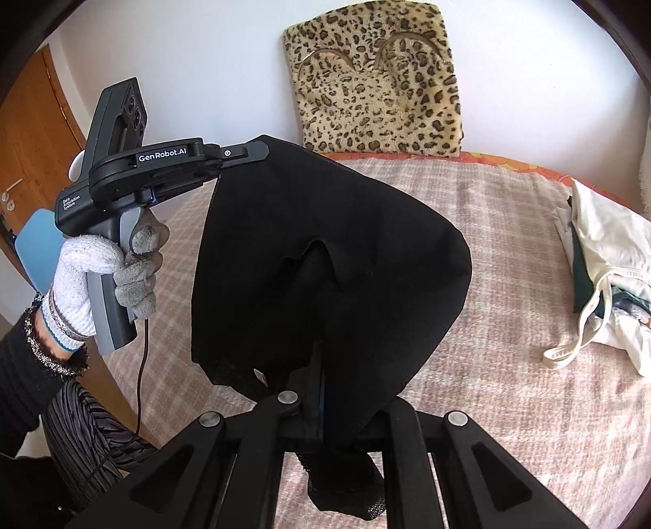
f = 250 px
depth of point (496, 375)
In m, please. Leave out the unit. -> 0.165
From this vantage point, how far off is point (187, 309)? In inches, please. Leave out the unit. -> 12.5
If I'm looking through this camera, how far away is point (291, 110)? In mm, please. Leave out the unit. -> 569
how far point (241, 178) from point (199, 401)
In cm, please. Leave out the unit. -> 22.9
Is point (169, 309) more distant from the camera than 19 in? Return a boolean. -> False
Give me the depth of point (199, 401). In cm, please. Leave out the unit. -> 22.2
